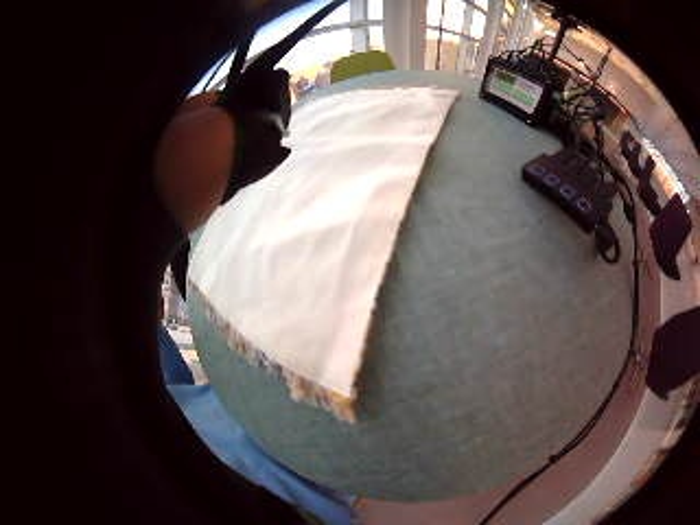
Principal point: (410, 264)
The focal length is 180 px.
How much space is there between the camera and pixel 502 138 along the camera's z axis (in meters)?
0.18

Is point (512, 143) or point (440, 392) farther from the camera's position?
point (512, 143)

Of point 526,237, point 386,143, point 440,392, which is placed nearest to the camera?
point 440,392

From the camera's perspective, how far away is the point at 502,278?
0.12 metres

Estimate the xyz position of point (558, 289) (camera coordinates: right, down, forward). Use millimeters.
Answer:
(122, 21, 113)

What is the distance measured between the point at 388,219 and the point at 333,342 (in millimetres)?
99

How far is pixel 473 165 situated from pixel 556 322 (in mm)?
165

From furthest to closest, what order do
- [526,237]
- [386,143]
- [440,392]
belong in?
[386,143] > [526,237] > [440,392]

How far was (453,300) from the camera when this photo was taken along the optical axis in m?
0.12

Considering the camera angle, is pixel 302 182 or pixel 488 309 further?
pixel 302 182

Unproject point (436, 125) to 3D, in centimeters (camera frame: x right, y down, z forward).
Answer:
(3.3, -17.7, 18.2)

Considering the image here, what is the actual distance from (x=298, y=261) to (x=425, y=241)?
0.10 m

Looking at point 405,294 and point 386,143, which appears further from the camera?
point 386,143

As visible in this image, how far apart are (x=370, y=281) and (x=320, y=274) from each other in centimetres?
4.0

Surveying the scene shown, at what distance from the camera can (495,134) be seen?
0.596 feet

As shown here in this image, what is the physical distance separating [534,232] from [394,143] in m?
0.17

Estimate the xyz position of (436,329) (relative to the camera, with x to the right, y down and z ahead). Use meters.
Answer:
(0.017, 0.043, 0.113)

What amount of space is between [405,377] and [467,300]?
67 mm

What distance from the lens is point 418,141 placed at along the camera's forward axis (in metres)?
0.17

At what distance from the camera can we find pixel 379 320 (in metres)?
0.12

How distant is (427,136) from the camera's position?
0.564ft

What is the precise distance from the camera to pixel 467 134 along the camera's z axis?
18.0cm

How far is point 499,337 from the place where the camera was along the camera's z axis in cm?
10.7
